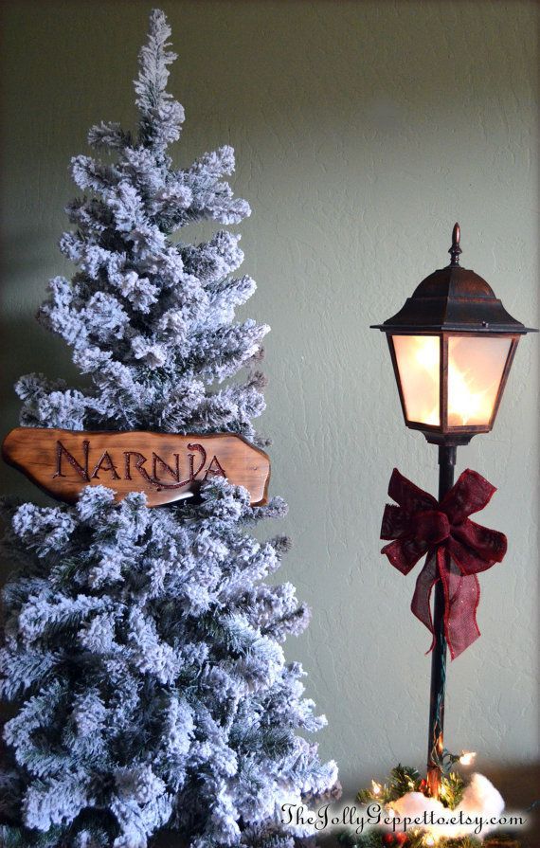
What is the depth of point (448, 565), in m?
1.192
